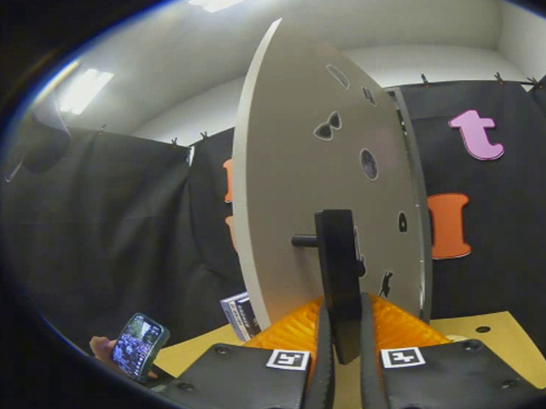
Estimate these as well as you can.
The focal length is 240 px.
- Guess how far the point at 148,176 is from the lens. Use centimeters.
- 132.5 centimeters
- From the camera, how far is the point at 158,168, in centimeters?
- 138.2 centimeters
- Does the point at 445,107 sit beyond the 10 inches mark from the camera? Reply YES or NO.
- YES
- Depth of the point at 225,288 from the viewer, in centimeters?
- 131.7 centimeters
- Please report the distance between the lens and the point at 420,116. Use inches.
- 31.5 inches
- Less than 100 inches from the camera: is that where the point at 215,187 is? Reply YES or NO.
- YES
